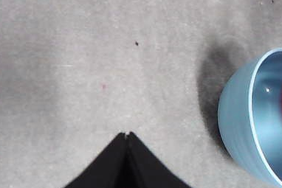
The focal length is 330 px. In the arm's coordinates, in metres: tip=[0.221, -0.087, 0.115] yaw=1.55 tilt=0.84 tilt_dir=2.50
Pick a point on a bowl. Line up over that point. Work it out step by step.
Bowl: pixel (260, 127)
Spot straight below the gripper: (36, 165)
Gap right in the image ~ 0.225 m
Gap up in the image ~ 0.040 m
Image right, in the arm's axes = (cos(yaw), sin(yaw)) = (cos(1.55), sin(1.55)) = (0.021, 1.000)
Image up, in the arm's axes = (-sin(yaw), cos(yaw)) = (-1.000, 0.021)
Move = gap right * image right + gap up * image up = 0.225 * (0.021, 1.000) + 0.040 * (-1.000, 0.021) = (-0.035, 0.226) m
Target = tip + move = (0.221, -0.087) + (-0.035, 0.226) = (0.186, 0.139) m
Distance to move = sqrt((-0.035)**2 + 0.226**2) = 0.229 m
Lined up already (within 0.02 m)? 0.229 >= 0.02, so no
